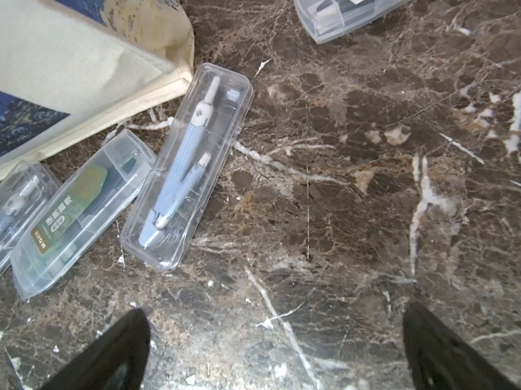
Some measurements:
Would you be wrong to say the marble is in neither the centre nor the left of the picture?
No

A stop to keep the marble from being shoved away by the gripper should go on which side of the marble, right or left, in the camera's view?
Right

